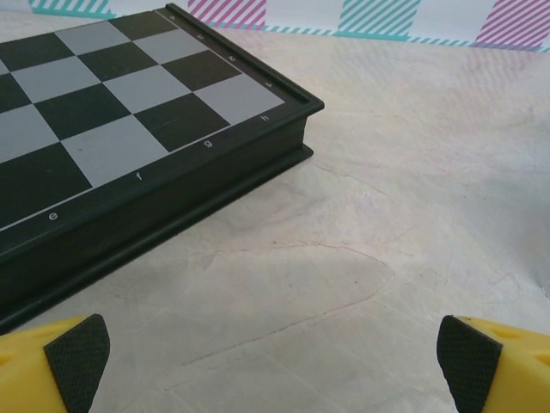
- jaw alignment to the chessboard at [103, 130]: Left 9 centimeters, up 3 centimeters
- the chessboard distance from viewpoint: 18 centimeters
